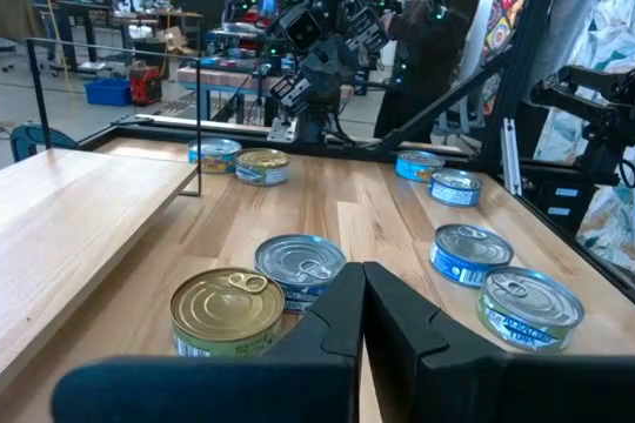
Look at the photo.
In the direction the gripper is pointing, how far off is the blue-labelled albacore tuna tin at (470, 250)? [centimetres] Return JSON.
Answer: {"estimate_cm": 27.6}
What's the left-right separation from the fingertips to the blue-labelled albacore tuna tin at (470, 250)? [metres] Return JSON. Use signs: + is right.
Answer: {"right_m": 0.140}
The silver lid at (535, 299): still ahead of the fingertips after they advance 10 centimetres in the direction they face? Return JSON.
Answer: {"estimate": true}
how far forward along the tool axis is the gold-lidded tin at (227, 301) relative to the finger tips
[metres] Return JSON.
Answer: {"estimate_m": 0.160}
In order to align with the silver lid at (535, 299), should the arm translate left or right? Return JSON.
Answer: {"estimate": "right"}
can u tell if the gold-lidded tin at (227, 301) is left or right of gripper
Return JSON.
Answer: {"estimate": "left"}
